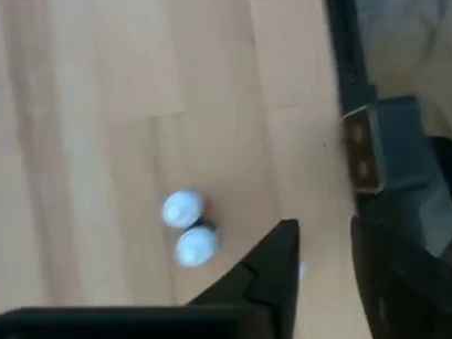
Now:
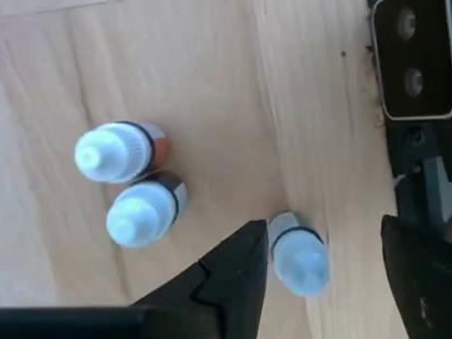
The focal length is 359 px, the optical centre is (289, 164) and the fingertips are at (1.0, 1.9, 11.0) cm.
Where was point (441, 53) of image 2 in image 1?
[371, 157]
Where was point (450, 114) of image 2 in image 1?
[378, 190]
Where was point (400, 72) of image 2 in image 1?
[356, 161]
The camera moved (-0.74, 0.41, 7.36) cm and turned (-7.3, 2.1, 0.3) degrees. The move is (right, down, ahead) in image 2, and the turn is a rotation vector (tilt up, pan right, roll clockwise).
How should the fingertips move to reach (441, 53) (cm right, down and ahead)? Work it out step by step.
Match in image 1: (371, 157)
Lens distortion: small
Without the rotation = (371, 157) rotated by (7.3, -2.1, -0.3) degrees = (358, 111)
Parallax in x = 358 − 441 = -83 px
Pixels from centre = 358 − 289 = 69 px
Depth = (focal length × move right − pixels from centre × move ahead) / parallax = (359 × (-0.74) − 69 × 7.36) / (-83) = (-265.66 − 507.84) / (-83) = -773.5 / (-83) = 9.3 cm
Right of the camera = (x − centre x) × depth / focal length = (441 − 289) × 9.3 / 359 = 3.9 cm
Down from the camera = (y − centre y) × depth / focal length = (53 − 164) × 9.3 / 359 = -2.9 cm
From the fingertips = (right, down, depth) − fingertips = (3.9, -2.9, 9.3) − (1.0, 1.9, 11.0) = (2.9, -4.8, -1.7) cm
Would closing now pinch that exact spot? no
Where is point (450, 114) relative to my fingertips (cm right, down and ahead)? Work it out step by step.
Match in image 1: (378, 190)
Lens distortion: small
Without the rotation = (378, 190) rotated by (7.3, -2.1, -0.3) degrees = (364, 144)
Parallax in x = 364 − 450 = -86 px
Pixels from centre = 364 − 289 = 75 px
Depth = (focal length × move right − pixels from centre × move ahead) / parallax = (359 × (-0.74) − 75 × 7.36) / (-86) = (-265.66 − 552) / (-86) = -817.66 / (-86) = 9.5 cm
Right of the camera = (x − centre x) × depth / focal length = (450 − 289) × 9.5 / 359 = 4.3 cm
Down from the camera = (y − centre y) × depth / focal length = (114 − 164) × 9.5 / 359 = -1.3 cm
From the fingertips = (right, down, depth) − fingertips = (4.3, -1.3, 9.5) − (1.0, 1.9, 11.0) = (3.3, -3.2, -1.5) cm
Would closing now pinch that exact spot? no
